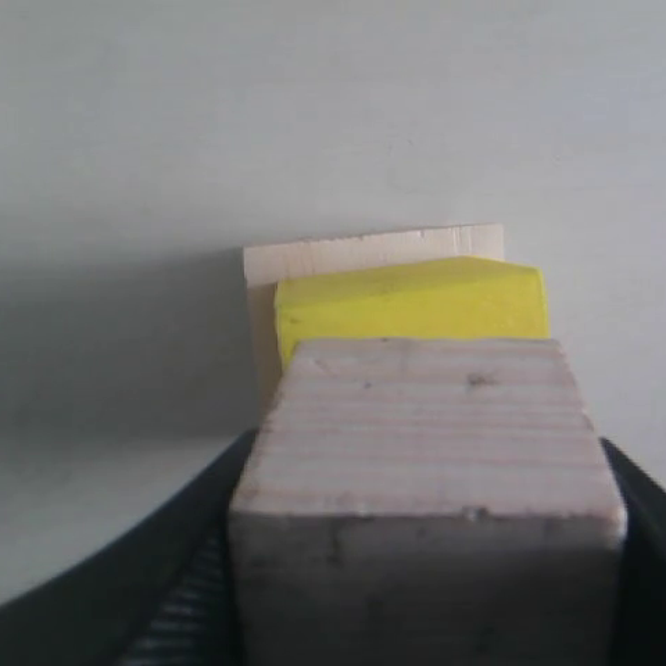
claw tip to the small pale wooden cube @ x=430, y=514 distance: 42 mm
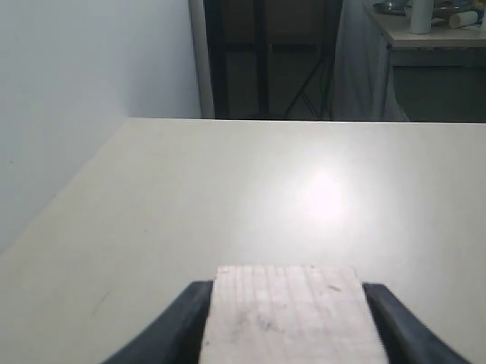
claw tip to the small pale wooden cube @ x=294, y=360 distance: 39 mm
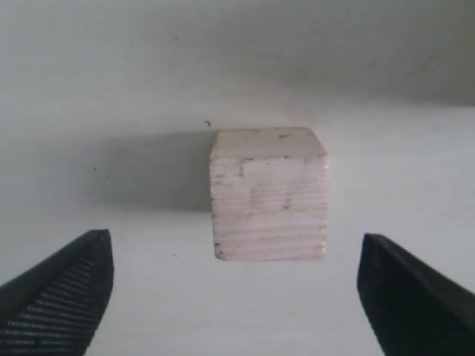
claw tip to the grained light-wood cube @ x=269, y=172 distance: 42 mm
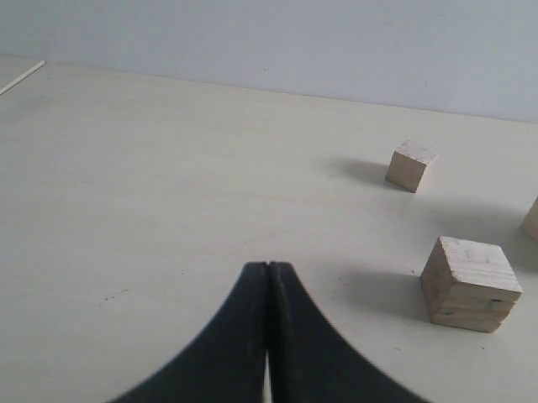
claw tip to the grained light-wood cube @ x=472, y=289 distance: 240 mm
